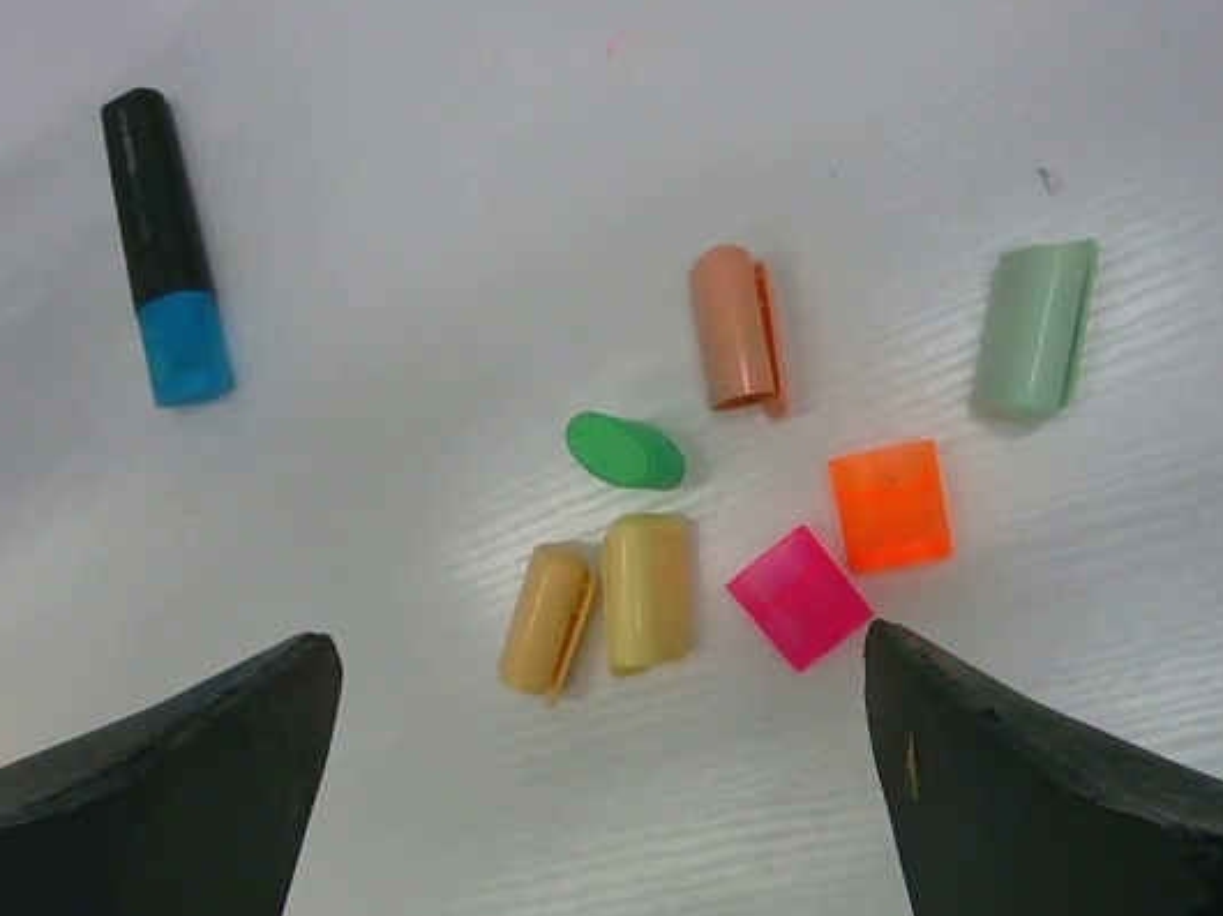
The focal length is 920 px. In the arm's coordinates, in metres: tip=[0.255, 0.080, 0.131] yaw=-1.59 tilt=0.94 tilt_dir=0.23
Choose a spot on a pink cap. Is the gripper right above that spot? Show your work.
Pink cap: at (797, 596)
Spot straight below the gripper: (741, 613)
Error right in the picture ≈ 0.017 m
Error up in the picture ≈ 0.005 m
Picture right, in the arm's axes = (cos(yaw), sin(yaw)) = (cos(-1.59), sin(-1.59)) = (-0.019, -1.000)
Picture up, in the arm's axes = (-sin(yaw), cos(yaw)) = (1.000, -0.019)
Move = error right · picture right + error up · picture up = 0.017 · (-0.019, -1.000) + 0.005 · (1.000, -0.019) = (0.005, -0.017) m
New position = tip + move = (0.255, 0.080) + (0.005, -0.017) = (0.260, 0.063) m
Length of the move = √(0.005² + (-0.017)²) = 0.018 m
Lined up (within 0.02 m)? 0.018 < 0.02, so yes
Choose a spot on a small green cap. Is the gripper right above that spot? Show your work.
Small green cap: at (628, 453)
Spot straight below the gripper: (741, 613)
Error right in the picture ≈ -0.021 m
Error up in the picture ≈ 0.042 m
Picture right, in the arm's axes = (cos(yaw), sin(yaw)) = (cos(-1.59), sin(-1.59)) = (-0.019, -1.000)
Picture up, in the arm's axes = (-sin(yaw), cos(yaw)) = (1.000, -0.019)
Move = error right · picture right + error up · picture up = -0.021 · (-0.019, -1.000) + 0.042 · (1.000, -0.019) = (0.042, 0.020) m
New position = tip + move = (0.255, 0.080) + (0.042, 0.020) = (0.297, 0.100) m
Length of the move = √(0.042² + 0.020²) = 0.047 m
Lined up (within 0.02 m)? 0.047 ≥ 0.02, so no
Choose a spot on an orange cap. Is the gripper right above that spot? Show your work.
Orange cap: at (730, 287)
Spot straight below the gripper: (741, 613)
Error right in the picture ≈ 0.003 m
Error up in the picture ≈ 0.084 m
Picture right, in the arm's axes = (cos(yaw), sin(yaw)) = (cos(-1.59), sin(-1.59)) = (-0.019, -1.000)
Picture up, in the arm's axes = (-sin(yaw), cos(yaw)) = (1.000, -0.019)
Move = error right · picture right + error up · picture up = 0.003 · (-0.019, -1.000) + 0.084 · (1.000, -0.019) = (0.084, -0.005) m
New position = tip + move = (0.255, 0.080) + (0.084, -0.005) = (0.339, 0.075) m
Length of the move = √(0.084² + (-0.005)²) = 0.084 m
Lined up (within 0.02 m)? 0.084 ≥ 0.02, so no
